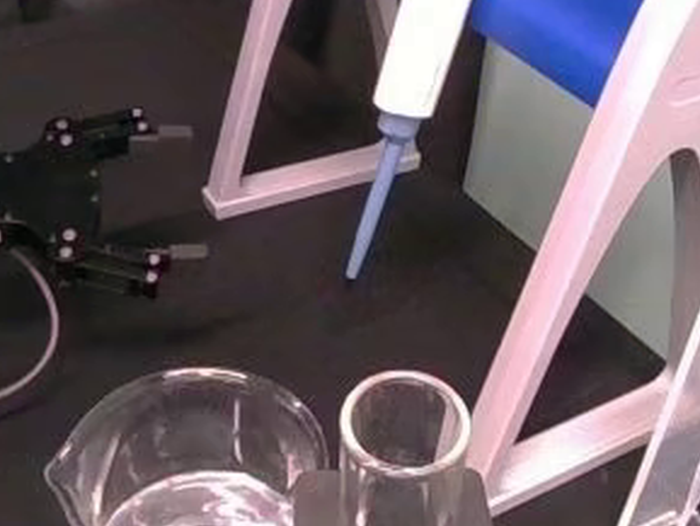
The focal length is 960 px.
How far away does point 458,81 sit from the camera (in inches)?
42.36

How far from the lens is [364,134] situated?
738mm

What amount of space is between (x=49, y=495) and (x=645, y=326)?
27.81 inches

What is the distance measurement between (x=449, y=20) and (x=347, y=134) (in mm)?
317

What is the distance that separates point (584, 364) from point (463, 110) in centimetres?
59.2

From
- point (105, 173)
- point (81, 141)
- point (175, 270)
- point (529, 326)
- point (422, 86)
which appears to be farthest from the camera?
point (105, 173)

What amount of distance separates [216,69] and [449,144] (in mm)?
401

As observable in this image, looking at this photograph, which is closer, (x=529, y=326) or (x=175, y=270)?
(x=529, y=326)

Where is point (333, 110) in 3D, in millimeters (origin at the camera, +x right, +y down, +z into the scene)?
(-14, -124, 764)

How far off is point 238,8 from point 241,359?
0.464 meters

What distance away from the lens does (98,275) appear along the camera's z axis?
18.20 inches

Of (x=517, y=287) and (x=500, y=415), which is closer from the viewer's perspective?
(x=500, y=415)

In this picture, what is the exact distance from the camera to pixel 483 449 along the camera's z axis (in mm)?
450

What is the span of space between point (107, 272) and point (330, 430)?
147mm

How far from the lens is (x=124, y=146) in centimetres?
50.8

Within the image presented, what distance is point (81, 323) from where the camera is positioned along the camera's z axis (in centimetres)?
55.8

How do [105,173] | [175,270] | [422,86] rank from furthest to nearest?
1. [105,173]
2. [175,270]
3. [422,86]

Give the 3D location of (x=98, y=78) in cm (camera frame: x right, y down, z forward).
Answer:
(-21.1, -15.5, 78.4)

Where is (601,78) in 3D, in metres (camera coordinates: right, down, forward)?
(0.099, -0.073, 0.375)

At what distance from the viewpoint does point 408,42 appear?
429 mm

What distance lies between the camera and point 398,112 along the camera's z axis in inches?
17.49

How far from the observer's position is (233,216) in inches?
25.54

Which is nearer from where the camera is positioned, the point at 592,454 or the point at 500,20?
the point at 500,20
